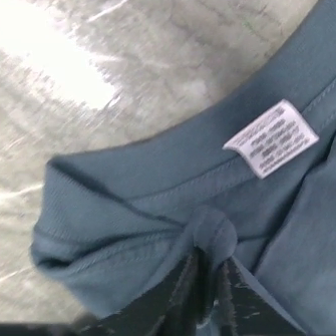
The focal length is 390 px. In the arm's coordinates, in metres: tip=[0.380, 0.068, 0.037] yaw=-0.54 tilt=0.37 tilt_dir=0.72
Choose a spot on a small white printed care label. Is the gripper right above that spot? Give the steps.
Small white printed care label: pixel (271, 138)
Spot straight below the gripper: (207, 249)
Error right in the image ≈ 0.025 m
Error up in the image ≈ 0.042 m
Image right, in the arm's axes = (cos(yaw), sin(yaw)) = (cos(-0.54), sin(-0.54)) = (0.858, -0.514)
Image up, in the arm's axes = (-sin(yaw), cos(yaw)) = (0.514, 0.858)
Move = error right * image right + error up * image up = 0.025 * (0.858, -0.514) + 0.042 * (0.514, 0.858) = (0.043, 0.023) m
Target = tip + move = (0.380, 0.068) + (0.043, 0.023) = (0.423, 0.091) m
Distance to move = sqrt(0.043^2 + 0.023^2) = 0.049 m
Lined up (within 0.02 m)? 0.049 >= 0.02, so no
